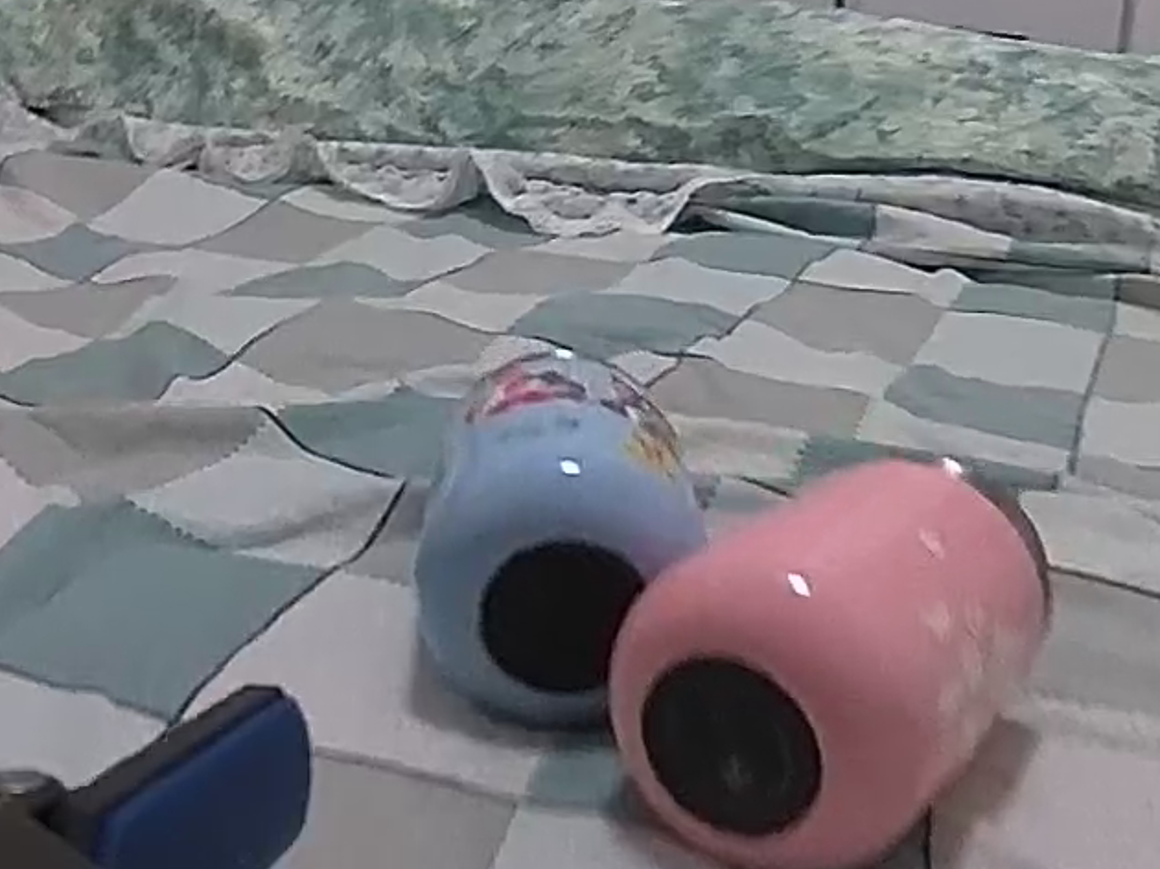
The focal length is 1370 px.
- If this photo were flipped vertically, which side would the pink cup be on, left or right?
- right
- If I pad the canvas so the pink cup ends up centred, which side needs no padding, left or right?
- left
